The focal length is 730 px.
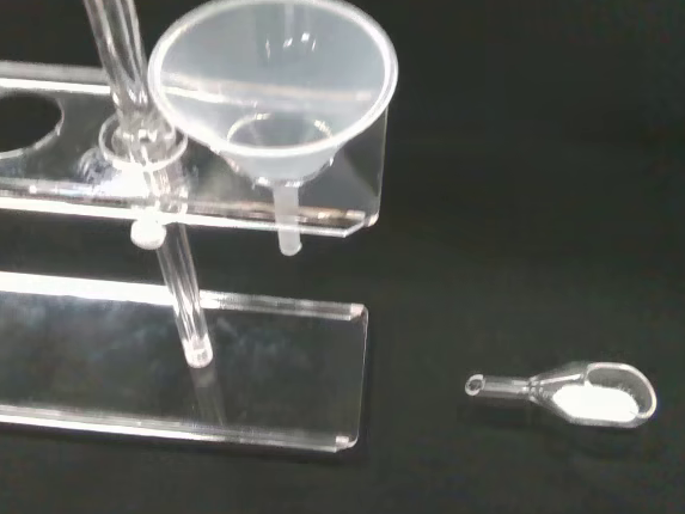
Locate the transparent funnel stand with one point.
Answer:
[130,374]

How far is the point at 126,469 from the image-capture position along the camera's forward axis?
0.398 metres

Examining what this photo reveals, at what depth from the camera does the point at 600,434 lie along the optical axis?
0.419m

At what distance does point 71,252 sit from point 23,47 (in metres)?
0.251

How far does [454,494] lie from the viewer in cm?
39.5

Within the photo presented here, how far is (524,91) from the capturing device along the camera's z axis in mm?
607

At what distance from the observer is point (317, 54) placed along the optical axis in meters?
0.287

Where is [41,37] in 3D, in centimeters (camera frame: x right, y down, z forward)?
(-26.1, -19.1, 63.7)

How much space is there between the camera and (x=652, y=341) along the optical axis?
0.459m

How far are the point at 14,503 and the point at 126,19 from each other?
0.265 metres

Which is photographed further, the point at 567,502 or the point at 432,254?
the point at 432,254

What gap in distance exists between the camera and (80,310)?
45.9 centimetres

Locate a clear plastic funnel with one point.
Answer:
(274, 81)

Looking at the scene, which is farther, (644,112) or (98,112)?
(644,112)

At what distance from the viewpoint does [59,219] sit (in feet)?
1.659

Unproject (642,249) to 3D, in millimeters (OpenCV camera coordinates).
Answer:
(205, -5, 505)

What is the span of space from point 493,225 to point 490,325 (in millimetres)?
85

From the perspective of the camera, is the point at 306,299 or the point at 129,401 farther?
the point at 306,299

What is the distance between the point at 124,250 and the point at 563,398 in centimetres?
29.4
